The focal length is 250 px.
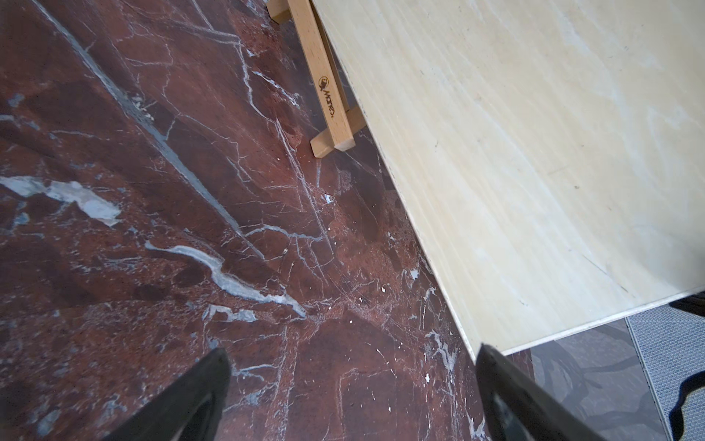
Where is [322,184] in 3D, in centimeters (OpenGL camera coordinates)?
(-3.1, 3.6, -27.3)

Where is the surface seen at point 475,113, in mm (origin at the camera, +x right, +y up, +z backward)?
(96, 77, -192)

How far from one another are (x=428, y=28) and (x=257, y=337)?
0.891 ft

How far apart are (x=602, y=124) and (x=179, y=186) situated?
0.295 m

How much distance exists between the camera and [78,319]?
12.7cm

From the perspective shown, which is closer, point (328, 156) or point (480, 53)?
point (480, 53)

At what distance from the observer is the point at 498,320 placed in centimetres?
18.9

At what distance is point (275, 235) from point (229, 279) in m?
0.050

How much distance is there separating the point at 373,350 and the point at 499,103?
0.242 meters

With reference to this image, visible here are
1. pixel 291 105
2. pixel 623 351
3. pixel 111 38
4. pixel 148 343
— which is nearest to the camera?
pixel 148 343

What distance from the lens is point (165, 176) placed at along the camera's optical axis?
6.68 inches

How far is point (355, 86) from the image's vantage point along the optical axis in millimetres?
226

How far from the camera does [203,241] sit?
0.579 ft

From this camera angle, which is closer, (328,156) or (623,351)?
(328,156)

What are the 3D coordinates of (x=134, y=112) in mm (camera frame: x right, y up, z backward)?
(-146, 67, -166)

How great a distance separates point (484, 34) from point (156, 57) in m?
0.253

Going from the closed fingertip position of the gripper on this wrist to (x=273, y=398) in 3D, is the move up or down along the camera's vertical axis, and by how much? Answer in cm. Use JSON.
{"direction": "down", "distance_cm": 7.3}

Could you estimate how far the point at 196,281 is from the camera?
0.168 metres

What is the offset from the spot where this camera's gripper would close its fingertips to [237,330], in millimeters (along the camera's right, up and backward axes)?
(-82, -24, -82)

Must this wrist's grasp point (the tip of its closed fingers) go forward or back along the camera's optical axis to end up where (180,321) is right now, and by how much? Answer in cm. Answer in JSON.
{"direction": "forward", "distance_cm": 6.1}

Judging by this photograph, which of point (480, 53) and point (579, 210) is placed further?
point (480, 53)

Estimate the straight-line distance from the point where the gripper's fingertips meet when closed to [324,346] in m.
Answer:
0.141

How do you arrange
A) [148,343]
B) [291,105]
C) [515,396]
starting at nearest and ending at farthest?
[515,396], [148,343], [291,105]

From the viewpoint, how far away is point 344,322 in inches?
9.65

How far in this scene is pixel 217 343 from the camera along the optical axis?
0.167 metres

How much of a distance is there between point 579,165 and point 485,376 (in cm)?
16.0

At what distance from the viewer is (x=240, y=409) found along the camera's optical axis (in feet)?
0.545
